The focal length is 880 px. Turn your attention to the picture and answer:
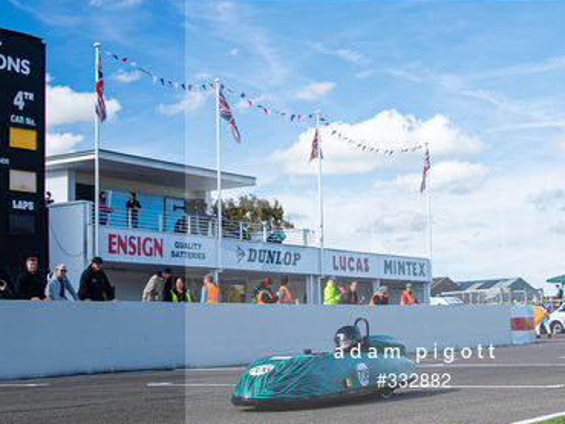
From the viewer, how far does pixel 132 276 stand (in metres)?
36.8

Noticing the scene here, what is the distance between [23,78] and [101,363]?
47.9 ft

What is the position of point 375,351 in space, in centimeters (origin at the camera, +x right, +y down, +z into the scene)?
(118, 176, 1099)

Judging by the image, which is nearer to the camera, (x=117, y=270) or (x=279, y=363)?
(x=279, y=363)

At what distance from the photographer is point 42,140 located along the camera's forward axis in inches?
1174

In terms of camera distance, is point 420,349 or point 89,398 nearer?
point 89,398

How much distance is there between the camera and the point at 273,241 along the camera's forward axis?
40466mm

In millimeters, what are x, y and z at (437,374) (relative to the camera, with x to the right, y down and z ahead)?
(2467, 2598, 13767)

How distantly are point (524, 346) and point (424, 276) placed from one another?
2353 centimetres

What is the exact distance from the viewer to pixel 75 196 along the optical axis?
38462 mm

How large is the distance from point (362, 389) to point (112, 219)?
26.2 m

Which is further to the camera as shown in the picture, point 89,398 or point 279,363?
point 89,398

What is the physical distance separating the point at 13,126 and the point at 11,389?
1705 centimetres

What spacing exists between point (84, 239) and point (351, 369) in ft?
76.4

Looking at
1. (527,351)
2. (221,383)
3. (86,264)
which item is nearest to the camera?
(221,383)

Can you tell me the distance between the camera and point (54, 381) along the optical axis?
1524 cm

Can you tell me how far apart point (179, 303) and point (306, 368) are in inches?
374

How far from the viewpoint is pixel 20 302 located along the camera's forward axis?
16.8 meters

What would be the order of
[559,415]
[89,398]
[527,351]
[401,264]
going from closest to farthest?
[559,415] < [89,398] < [527,351] < [401,264]

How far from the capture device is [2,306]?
1650 cm

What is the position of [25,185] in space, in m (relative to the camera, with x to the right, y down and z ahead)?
(-8.00, -0.80, 29.37)

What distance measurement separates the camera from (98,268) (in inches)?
704

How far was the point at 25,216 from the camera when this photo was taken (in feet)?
96.3
